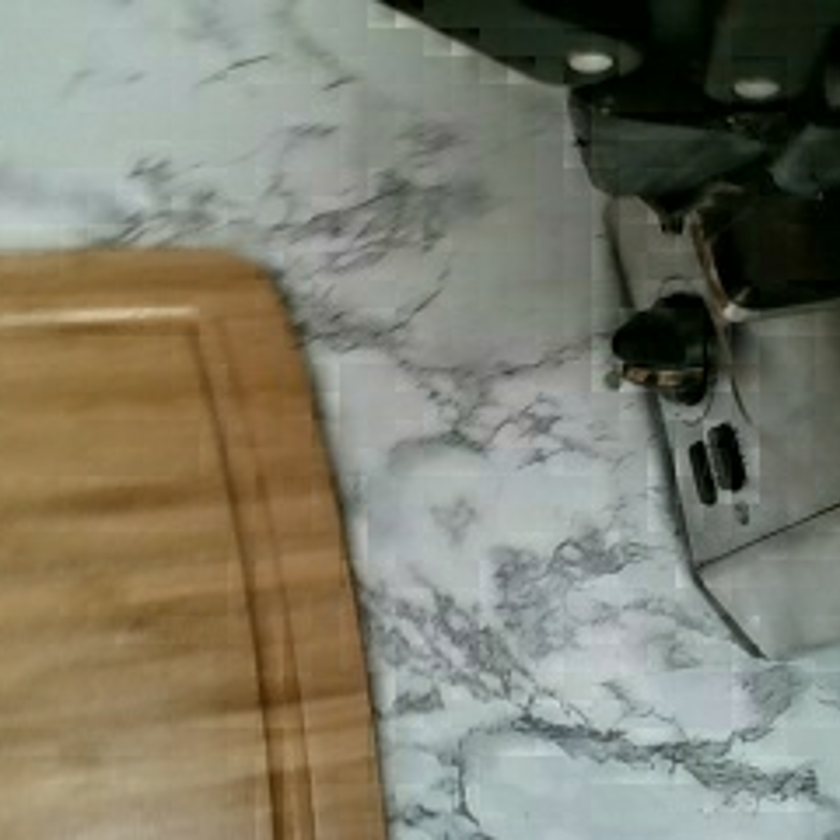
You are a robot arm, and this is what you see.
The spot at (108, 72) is zero inches above the counter.
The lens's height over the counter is twelve inches.
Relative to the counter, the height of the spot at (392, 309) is zero inches.
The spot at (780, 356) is four inches above the counter.
